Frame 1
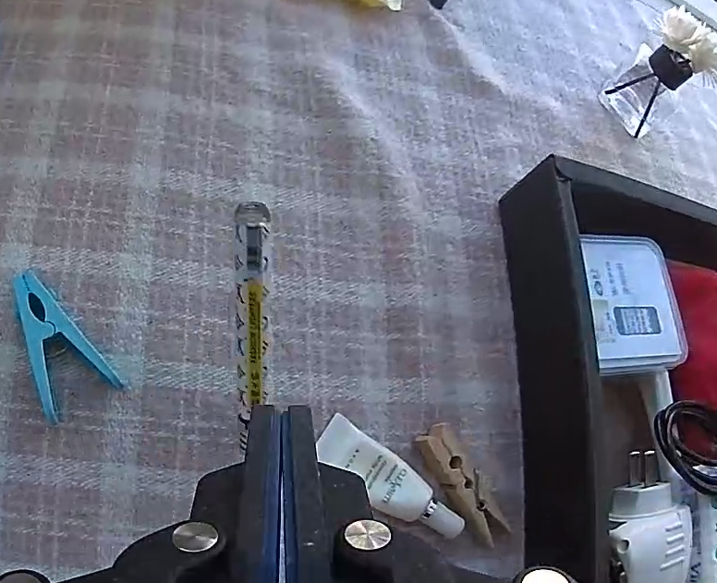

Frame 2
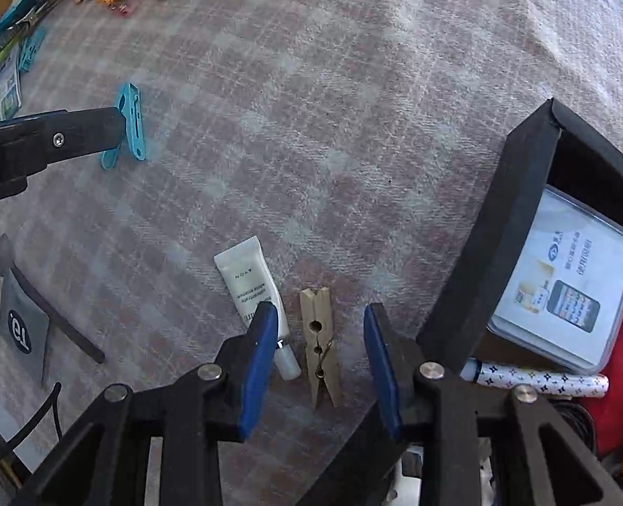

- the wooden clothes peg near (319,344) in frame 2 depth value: 13.5 cm
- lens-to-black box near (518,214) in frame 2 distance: 9.3 cm
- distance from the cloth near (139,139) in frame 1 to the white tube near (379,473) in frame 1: 15.7 cm
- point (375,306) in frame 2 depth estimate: 11.2 cm
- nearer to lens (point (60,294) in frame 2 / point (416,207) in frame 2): point (416,207) in frame 2
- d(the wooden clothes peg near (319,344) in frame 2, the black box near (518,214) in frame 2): 9.4 cm
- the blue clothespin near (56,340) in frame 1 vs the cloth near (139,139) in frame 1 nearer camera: the blue clothespin
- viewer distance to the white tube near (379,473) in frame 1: 19.9 cm
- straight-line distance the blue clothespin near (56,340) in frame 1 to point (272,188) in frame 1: 10.1 cm
